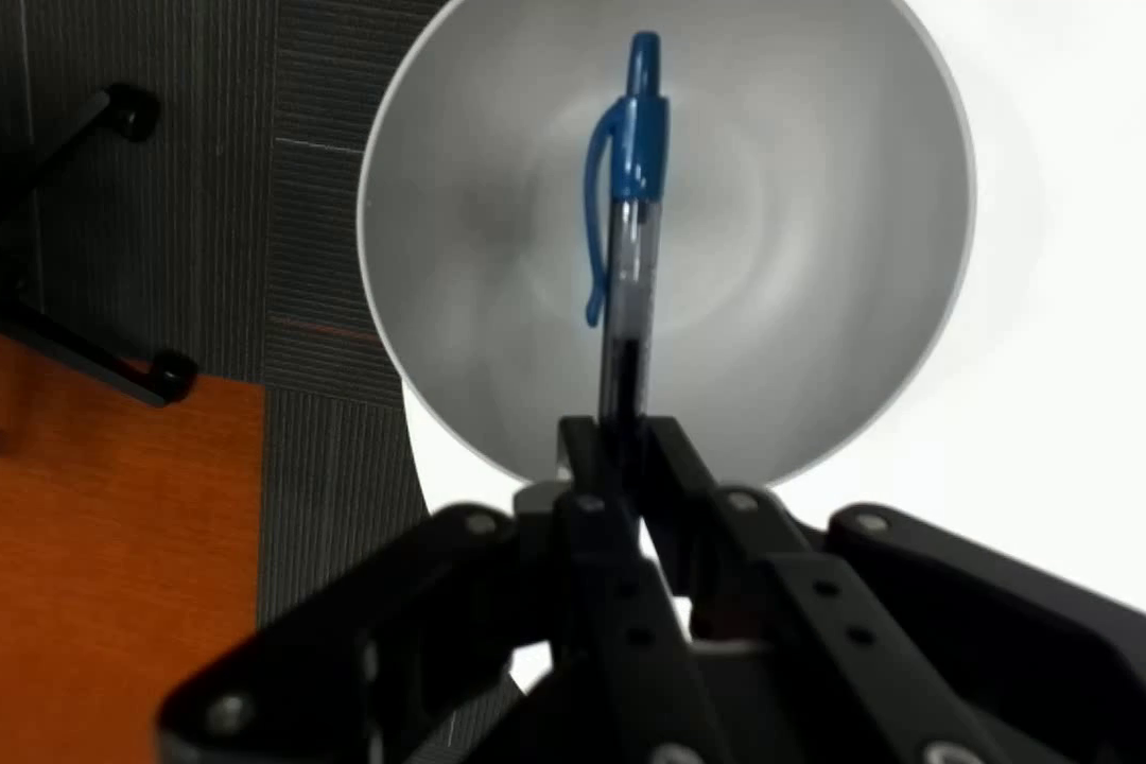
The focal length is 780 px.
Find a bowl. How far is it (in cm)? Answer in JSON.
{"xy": [809, 223], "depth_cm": 26.4}
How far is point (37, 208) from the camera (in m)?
1.09
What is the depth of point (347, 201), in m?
1.02
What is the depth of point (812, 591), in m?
0.10
